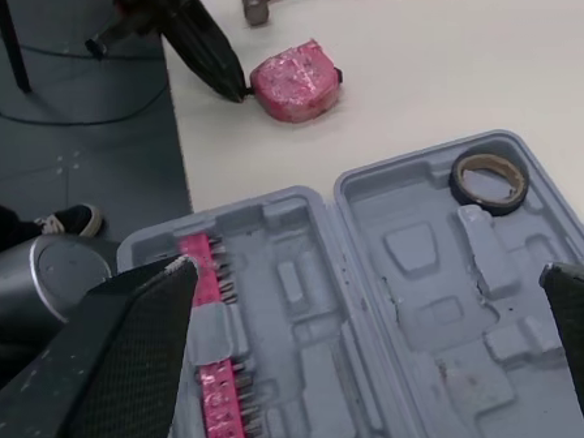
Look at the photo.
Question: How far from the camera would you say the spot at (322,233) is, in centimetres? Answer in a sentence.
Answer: From the lens, the spot at (322,233) is about 27.9 cm away.

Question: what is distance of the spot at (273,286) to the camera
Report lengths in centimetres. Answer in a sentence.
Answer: The z-distance from the camera to the spot at (273,286) is 27.9 cm.

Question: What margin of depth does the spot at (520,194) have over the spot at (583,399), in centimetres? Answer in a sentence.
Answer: The offset in depth of the spot at (520,194) relative to the spot at (583,399) is 19.4 cm.

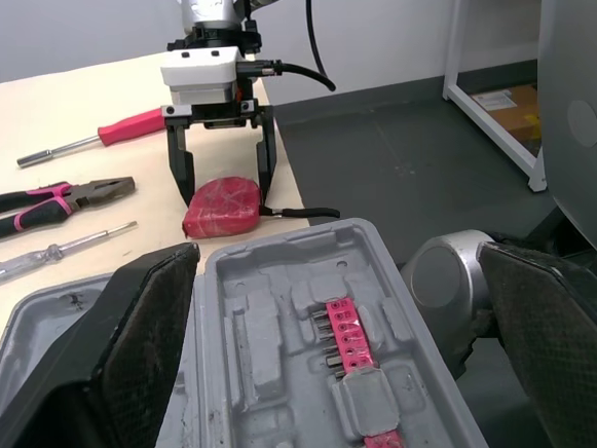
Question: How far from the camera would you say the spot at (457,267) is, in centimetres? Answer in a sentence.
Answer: From the lens, the spot at (457,267) is about 33.0 cm away.

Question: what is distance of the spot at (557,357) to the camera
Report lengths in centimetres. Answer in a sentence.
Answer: The z-distance from the camera to the spot at (557,357) is 7.1 cm.

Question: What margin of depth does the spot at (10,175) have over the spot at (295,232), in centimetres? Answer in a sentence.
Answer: The offset in depth of the spot at (10,175) relative to the spot at (295,232) is 14.3 cm.

